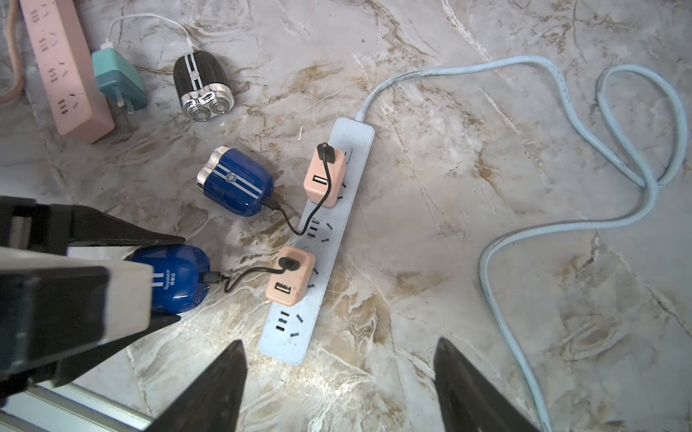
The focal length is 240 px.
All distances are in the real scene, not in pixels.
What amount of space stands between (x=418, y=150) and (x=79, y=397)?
424mm

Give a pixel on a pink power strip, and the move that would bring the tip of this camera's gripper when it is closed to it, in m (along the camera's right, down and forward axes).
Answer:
(63, 67), offset (-0.313, -0.205, 0.178)

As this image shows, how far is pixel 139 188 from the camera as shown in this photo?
0.910ft

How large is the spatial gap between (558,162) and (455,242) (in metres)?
0.148

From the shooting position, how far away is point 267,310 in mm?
250

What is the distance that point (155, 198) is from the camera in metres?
0.275

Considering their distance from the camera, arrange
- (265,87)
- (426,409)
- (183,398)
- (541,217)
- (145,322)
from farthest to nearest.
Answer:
(265,87) → (541,217) → (426,409) → (145,322) → (183,398)

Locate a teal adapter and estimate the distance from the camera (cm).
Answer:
(120, 84), 26.2 cm

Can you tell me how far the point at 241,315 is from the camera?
0.819ft

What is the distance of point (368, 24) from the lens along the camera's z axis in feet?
1.020

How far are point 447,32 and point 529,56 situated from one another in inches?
3.98

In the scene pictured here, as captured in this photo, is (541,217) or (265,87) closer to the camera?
(541,217)

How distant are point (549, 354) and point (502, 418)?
25.3 centimetres

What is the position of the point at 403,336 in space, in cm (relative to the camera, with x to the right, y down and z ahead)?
(6.3, 11.4, 24.3)

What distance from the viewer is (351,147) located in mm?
251

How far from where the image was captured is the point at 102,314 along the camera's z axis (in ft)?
0.330

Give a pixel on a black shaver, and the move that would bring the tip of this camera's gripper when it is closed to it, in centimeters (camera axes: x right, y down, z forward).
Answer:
[202, 87], offset (-14.9, -17.7, 16.5)

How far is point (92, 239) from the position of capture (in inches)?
6.05

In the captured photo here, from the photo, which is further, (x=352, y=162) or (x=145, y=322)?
(x=352, y=162)

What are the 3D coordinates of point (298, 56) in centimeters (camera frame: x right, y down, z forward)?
(-5.2, -18.5, 30.4)
